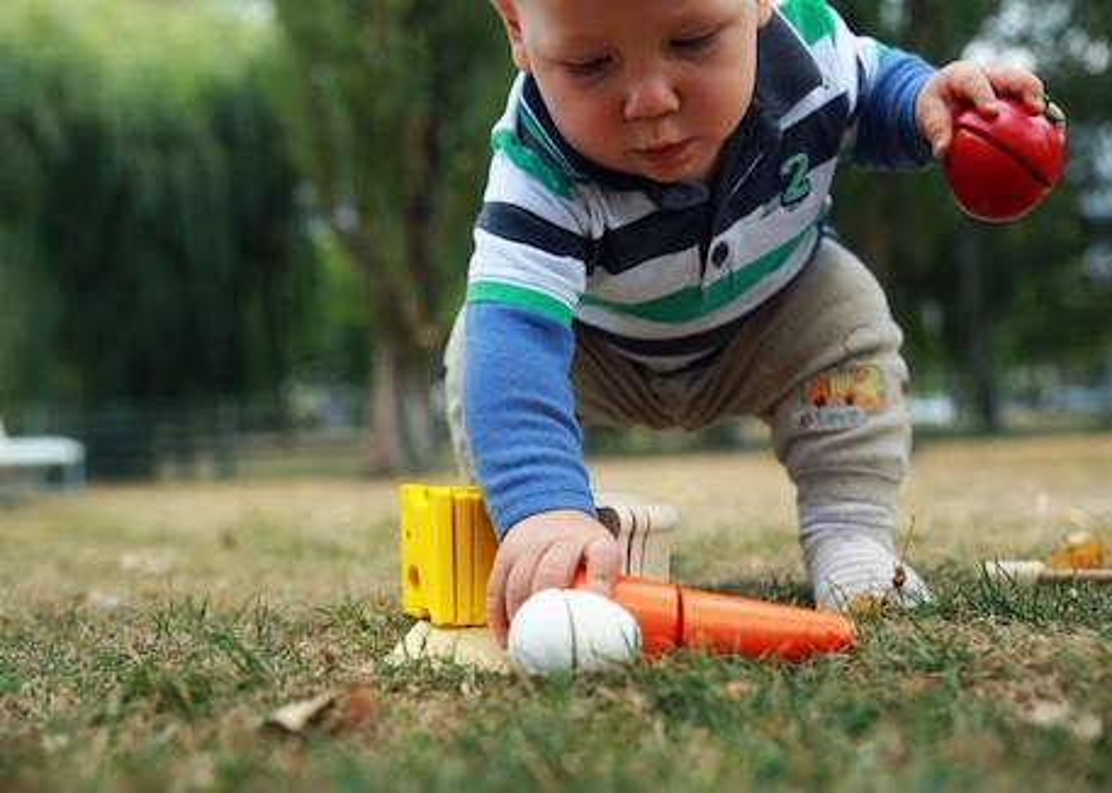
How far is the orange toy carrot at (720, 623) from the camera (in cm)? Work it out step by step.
Edge pixels: (613, 598), (856, 634)
Real size ≈ 9.1 cm
Size in pixels = √((856 - 613)² + (634 - 598)²) = 246 px
Focal length ≈ 1620 px
Depth = focal length · real size / size in pixels = 1620 · 9.1 / 246 = 59.9 cm
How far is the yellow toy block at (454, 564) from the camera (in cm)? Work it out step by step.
Edge pixels: (447, 484), (447, 627)
Real size ≈ 5.8 cm
Size in pixels = 627 - 484 = 143 px
Depth = focal length · real size / size in pixels = 1620 · 5.8 / 143 = 65.7 cm
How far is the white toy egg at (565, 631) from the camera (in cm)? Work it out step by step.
Edge pixels: (507, 632), (640, 631)
Real size ≈ 4.6 cm
Size in pixels = √((640 - 507)² + (632 - 631)²) = 133 px
Depth = focal length · real size / size in pixels = 1620 · 4.6 / 133 = 56.0 cm
